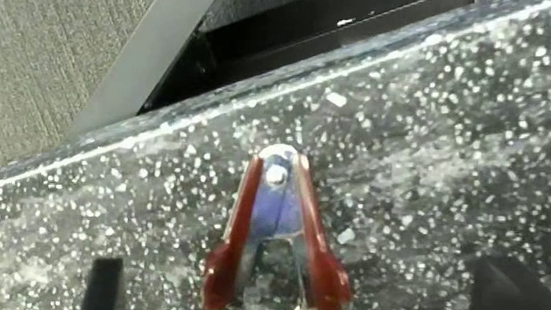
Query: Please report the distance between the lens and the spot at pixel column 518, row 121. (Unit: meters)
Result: 0.223
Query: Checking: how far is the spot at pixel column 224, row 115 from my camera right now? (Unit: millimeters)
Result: 223
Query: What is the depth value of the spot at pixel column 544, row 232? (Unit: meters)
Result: 0.233
